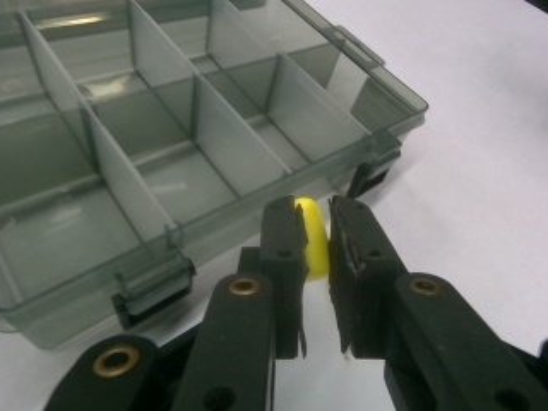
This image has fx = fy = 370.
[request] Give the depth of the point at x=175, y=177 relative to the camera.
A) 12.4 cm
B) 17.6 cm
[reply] B) 17.6 cm
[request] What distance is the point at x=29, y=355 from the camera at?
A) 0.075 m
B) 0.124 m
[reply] B) 0.124 m
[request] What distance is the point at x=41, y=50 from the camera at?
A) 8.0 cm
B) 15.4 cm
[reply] B) 15.4 cm
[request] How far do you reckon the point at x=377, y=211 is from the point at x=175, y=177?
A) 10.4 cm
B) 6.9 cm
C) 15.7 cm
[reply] A) 10.4 cm
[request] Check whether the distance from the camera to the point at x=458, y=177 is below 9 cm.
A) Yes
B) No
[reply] B) No
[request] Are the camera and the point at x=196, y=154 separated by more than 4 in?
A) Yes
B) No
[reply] A) Yes
